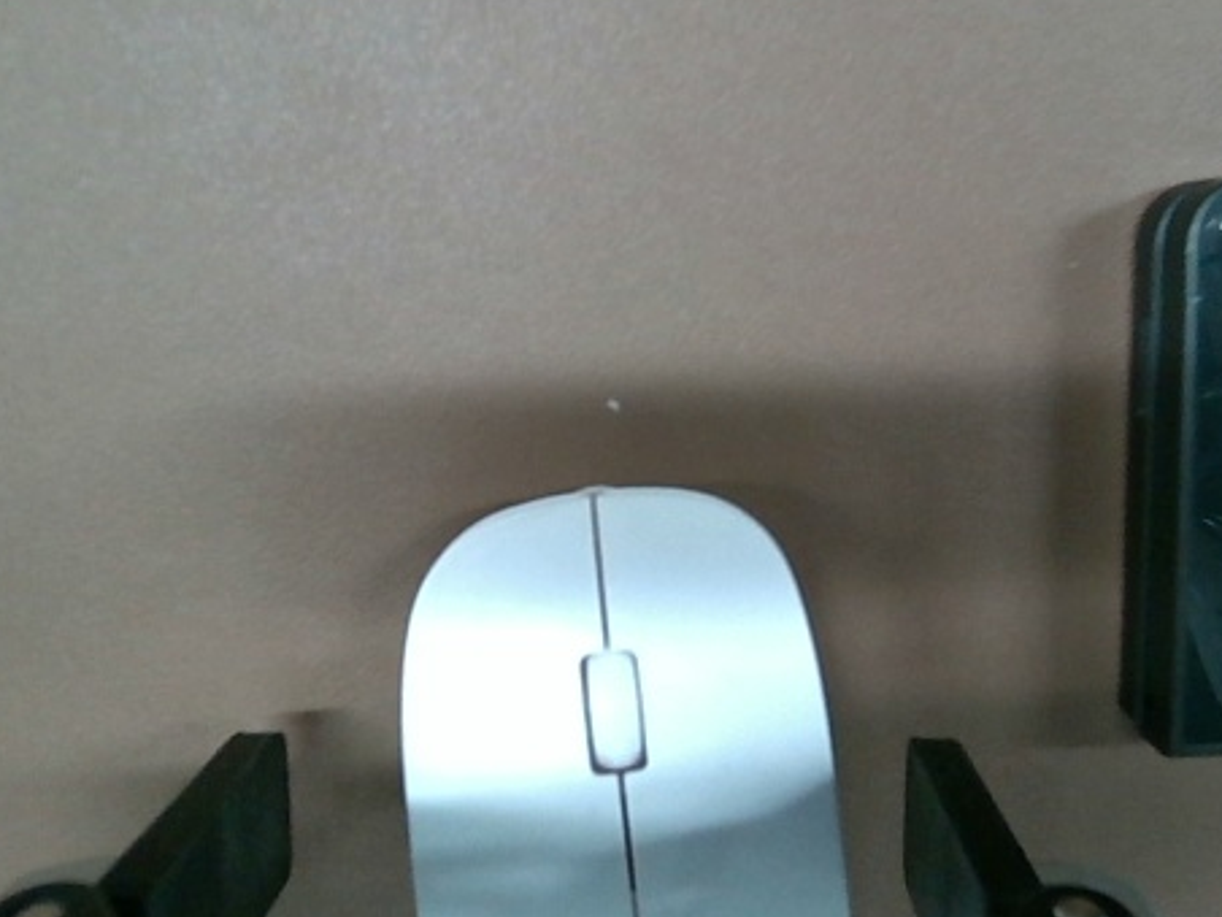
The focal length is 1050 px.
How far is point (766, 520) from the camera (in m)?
0.156
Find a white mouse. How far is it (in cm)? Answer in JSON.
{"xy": [623, 785], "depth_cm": 13.8}
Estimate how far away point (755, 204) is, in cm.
15.1
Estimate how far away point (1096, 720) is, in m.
0.163
